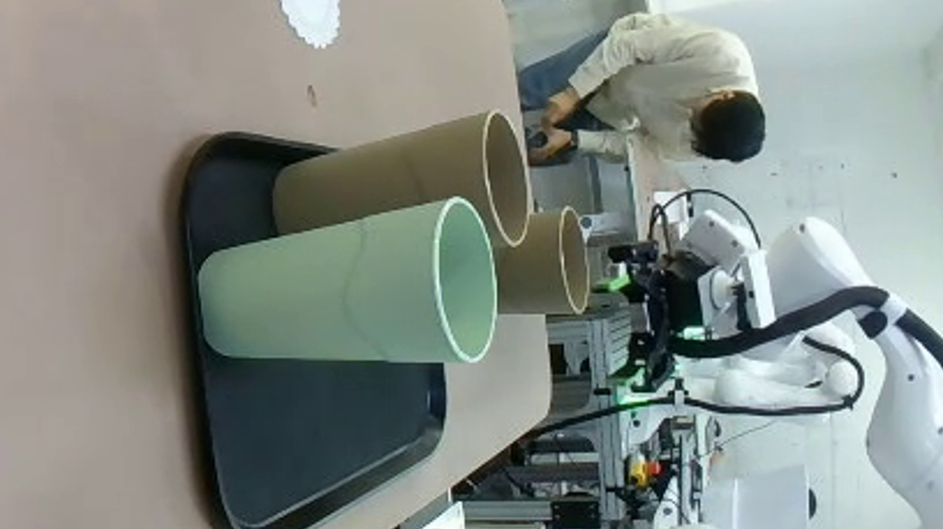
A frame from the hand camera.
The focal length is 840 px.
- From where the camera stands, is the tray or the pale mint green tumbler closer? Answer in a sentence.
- The pale mint green tumbler is closer to the camera.
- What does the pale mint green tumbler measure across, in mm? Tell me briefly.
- The pale mint green tumbler: about 72 mm.
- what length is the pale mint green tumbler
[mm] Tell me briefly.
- Best guess, 170 mm.
